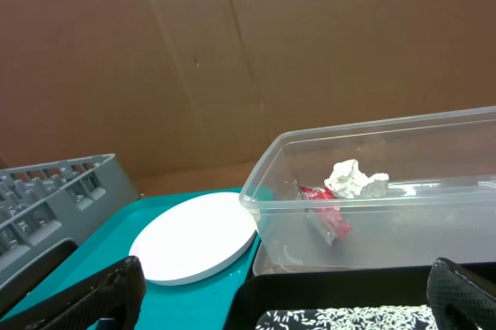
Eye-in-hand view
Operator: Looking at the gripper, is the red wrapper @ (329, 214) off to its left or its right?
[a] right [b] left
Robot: [a] right
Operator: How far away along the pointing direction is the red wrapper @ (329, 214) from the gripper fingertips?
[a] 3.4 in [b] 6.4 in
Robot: [b] 6.4 in
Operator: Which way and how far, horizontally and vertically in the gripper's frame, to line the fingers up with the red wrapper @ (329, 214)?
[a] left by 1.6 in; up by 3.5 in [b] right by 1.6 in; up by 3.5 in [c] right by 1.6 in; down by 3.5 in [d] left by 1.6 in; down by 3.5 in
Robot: [c] right by 1.6 in; down by 3.5 in
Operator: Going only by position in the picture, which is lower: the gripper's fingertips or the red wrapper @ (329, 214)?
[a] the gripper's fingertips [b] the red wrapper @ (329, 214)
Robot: [a] the gripper's fingertips
